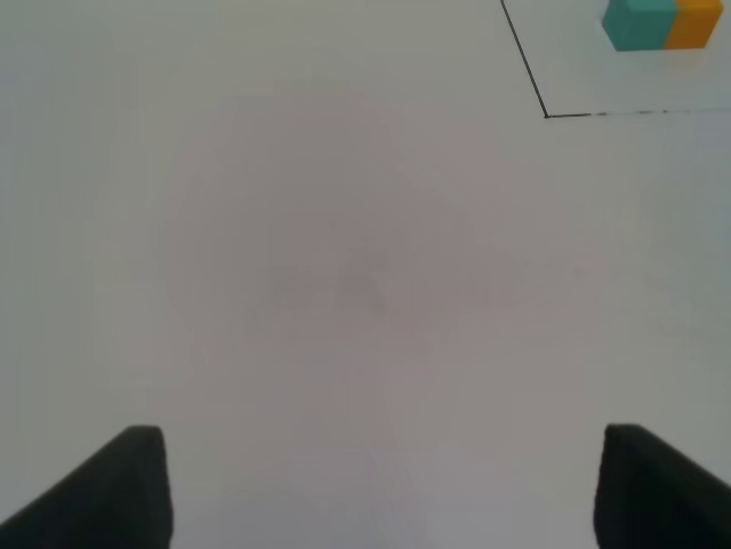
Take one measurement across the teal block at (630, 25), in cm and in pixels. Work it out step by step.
Real span ≈ 5.3 cm
Opposite edges: (603, 25), (672, 25)
Apparent span = 672 − 603 = 69 px
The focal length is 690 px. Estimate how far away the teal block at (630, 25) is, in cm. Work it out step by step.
Depth = focal length × real span / apparent span = 690 × 5.3 / 69 = 53.0 cm
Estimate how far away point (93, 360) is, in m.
0.374
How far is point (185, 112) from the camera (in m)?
0.493
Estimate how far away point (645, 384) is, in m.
0.380
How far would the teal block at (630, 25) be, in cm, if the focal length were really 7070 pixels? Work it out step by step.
Depth = focal length × real span / apparent span = 7070 × 5.3 / 69 = 543.1 cm
